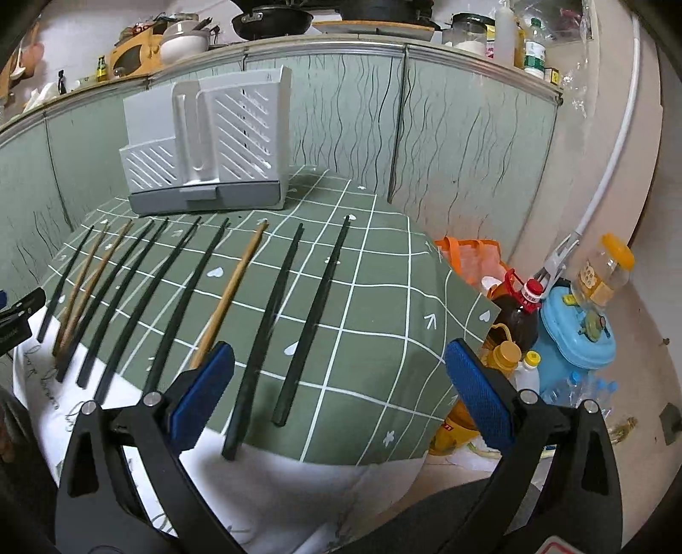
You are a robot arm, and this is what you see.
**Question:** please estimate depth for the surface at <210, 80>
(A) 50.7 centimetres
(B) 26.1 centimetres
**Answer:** (B) 26.1 centimetres

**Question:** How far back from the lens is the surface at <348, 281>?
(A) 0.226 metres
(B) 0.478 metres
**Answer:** (A) 0.226 metres

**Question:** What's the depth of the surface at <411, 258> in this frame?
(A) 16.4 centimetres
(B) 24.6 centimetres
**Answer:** (B) 24.6 centimetres

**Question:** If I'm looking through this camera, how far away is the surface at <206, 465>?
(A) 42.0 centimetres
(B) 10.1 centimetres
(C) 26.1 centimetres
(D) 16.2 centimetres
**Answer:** (B) 10.1 centimetres

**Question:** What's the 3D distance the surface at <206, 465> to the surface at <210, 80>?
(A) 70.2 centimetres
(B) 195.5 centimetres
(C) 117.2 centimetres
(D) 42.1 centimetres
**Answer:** (D) 42.1 centimetres

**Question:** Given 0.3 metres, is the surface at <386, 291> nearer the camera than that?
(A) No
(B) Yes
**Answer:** (B) Yes

